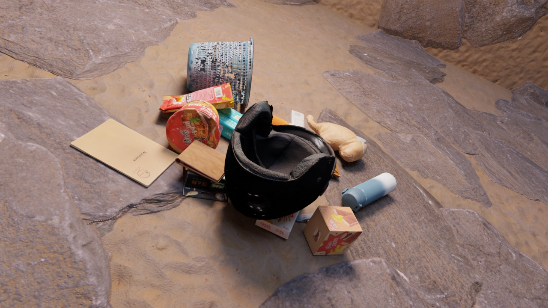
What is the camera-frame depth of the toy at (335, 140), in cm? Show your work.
Edge pixels: (310, 114), (358, 160)
True span across the view ≈ 22.0 cm
Span in pixels = √((358 − 310)² + (160 − 114)²) = 66 px
Focal length ≈ 390 px
Distance from the camera = focal length × true span / span in pixels = 390 × 22.0 / 66 = 130.0 cm
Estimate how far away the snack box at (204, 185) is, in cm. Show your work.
Edge pixels: (183, 182), (225, 187)
True span across the view ≈ 10.4 cm
Span in pixels = √((225 − 183)² + (187 − 182)²) = 42 px
Distance from the camera = focal length × true span / span in pixels = 390 × 10.4 / 42 = 96.6 cm
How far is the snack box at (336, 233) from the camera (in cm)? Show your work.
Edge pixels: (302, 230), (362, 230)
True span across the view ≈ 14.2 cm
Span in pixels = 362 − 302 = 60 px
Distance from the camera = focal length × true span / span in pixels = 390 × 14.2 / 60 = 92.3 cm
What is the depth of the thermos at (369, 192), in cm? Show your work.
Edge pixels: (341, 204), (396, 181)
True span across the view ≈ 17.4 cm
Span in pixels = √((396 − 341)² + (204 − 181)²) = 60 px
Distance from the camera = focal length × true span / span in pixels = 390 × 17.4 / 60 = 113.1 cm
